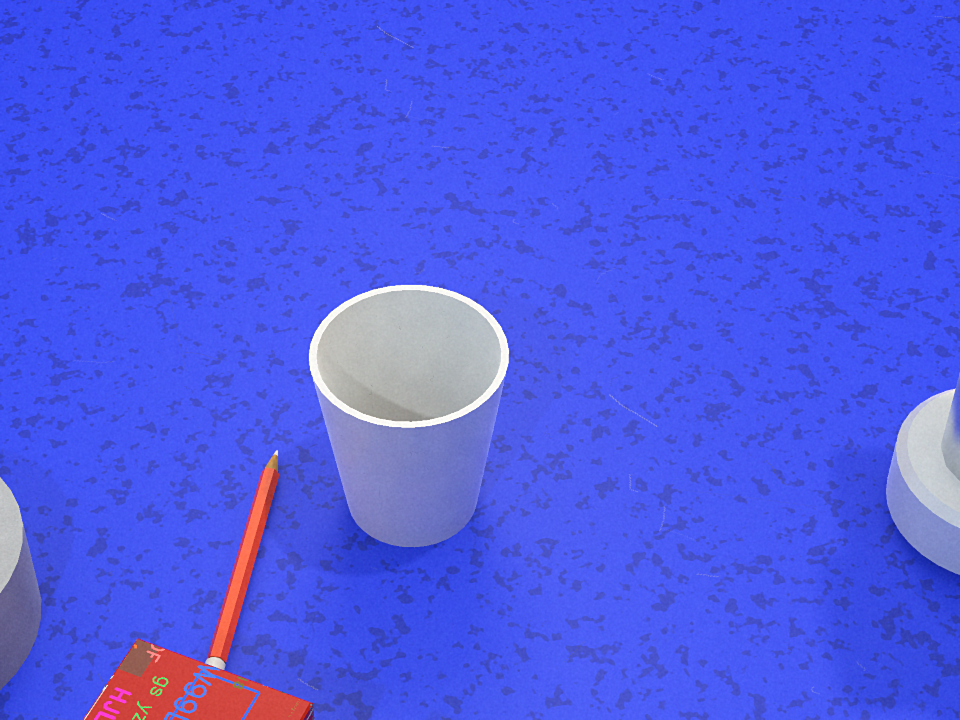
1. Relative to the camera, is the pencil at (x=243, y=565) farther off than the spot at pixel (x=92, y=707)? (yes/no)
yes
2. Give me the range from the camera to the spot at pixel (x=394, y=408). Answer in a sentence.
It's roughly 84.7 cm from the lens.
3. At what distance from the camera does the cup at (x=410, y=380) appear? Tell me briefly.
About 83.9 cm.
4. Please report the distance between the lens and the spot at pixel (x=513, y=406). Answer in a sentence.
The depth is 88.4 cm.
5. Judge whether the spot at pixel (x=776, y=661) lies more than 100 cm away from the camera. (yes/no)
no
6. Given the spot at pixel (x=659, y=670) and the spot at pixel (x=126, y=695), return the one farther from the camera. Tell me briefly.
The spot at pixel (x=659, y=670).
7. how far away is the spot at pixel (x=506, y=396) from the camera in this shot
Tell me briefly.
Estimated at 88.9 cm.
